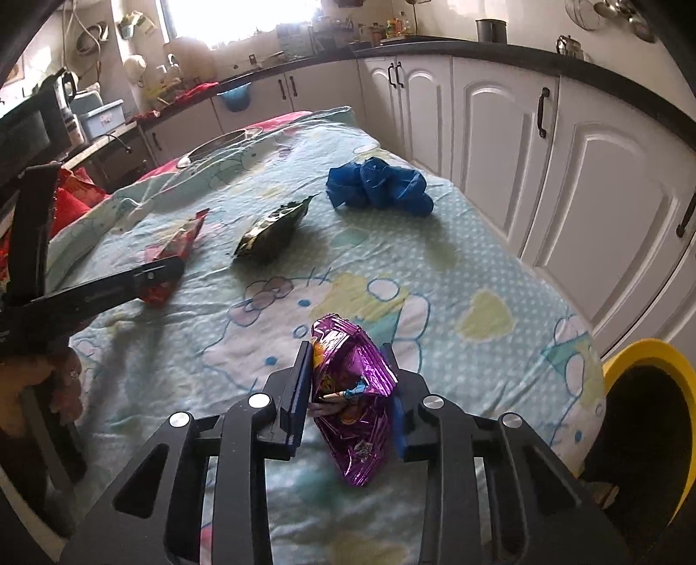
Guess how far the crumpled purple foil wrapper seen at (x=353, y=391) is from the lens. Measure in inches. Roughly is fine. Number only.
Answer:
4
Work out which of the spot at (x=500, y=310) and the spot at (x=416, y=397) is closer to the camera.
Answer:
spot at (x=416, y=397)
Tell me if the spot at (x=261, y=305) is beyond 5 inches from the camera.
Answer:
Yes.
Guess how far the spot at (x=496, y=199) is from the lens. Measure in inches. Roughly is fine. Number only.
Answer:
28
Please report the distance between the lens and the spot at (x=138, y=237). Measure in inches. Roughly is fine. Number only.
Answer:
10
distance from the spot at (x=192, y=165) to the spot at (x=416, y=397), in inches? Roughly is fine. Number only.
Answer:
18
